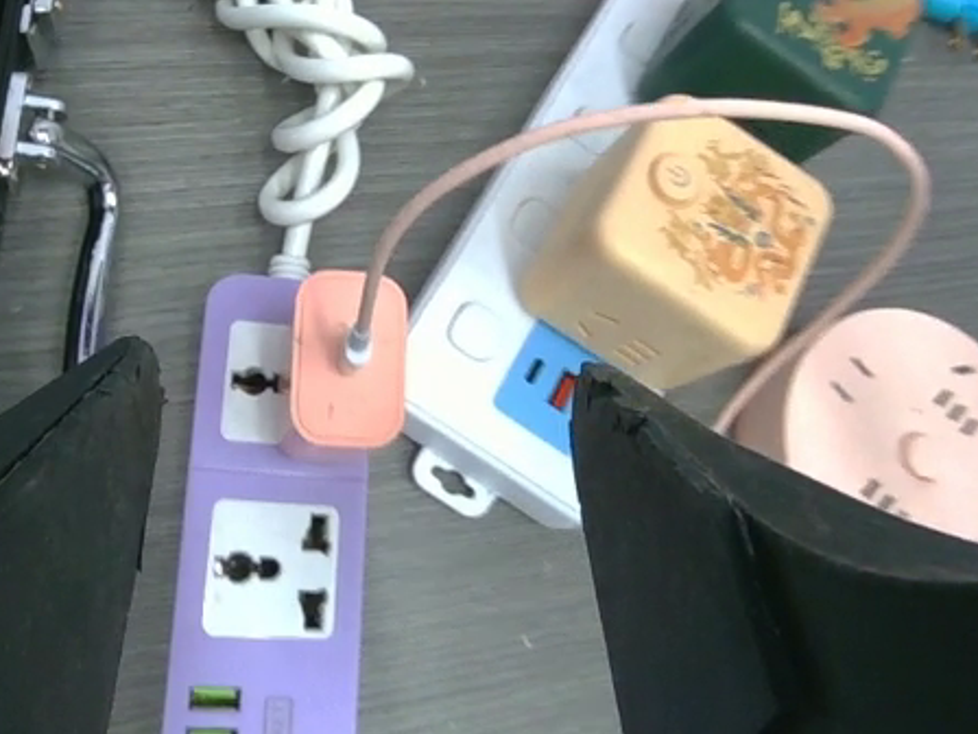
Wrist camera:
Given the purple power strip at (273, 529) and the green cube at (793, 20), the object more distant from the gripper's fingertips is the green cube.
to line up with the gripper, the white power strip at (492, 363) should go in the frame to the left.
In image terms, the vertical direction the white power strip at (492, 363) must move to reach the green cube at (793, 20) is up.
